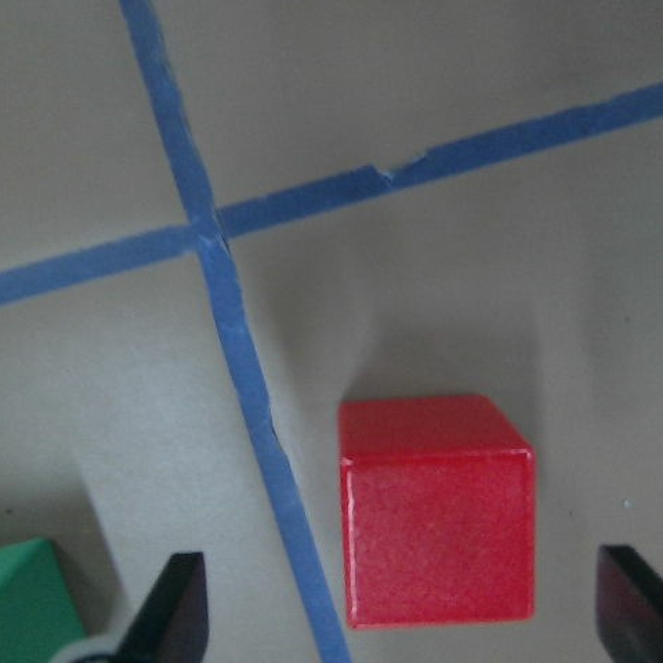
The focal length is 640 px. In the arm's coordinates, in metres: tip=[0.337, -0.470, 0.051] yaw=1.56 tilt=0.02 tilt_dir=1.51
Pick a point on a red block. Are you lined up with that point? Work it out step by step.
Red block: at (437, 510)
Going straight down, the gripper lands at: (396, 558)
Gap right in the image ≈ 0.010 m
Gap up in the image ≈ 0.012 m
Image right, in the arm's axes = (cos(yaw), sin(yaw)) = (cos(1.56), sin(1.56)) = (0.011, 1.000)
Image up, in the arm's axes = (-sin(yaw), cos(yaw)) = (-1.000, 0.011)
Move = gap right × image right + gap up × image up = 0.010 × (0.011, 1.000) + 0.012 × (-1.000, 0.011) = (-0.012, 0.010) m
Target = tip + move = (0.337, -0.470) + (-0.012, 0.010) = (0.325, -0.460) m
Length of the move = √((-0.012)² + 0.010²) = 0.016 m
Lined up (within 0.02 m)? 0.016 < 0.02, so yes
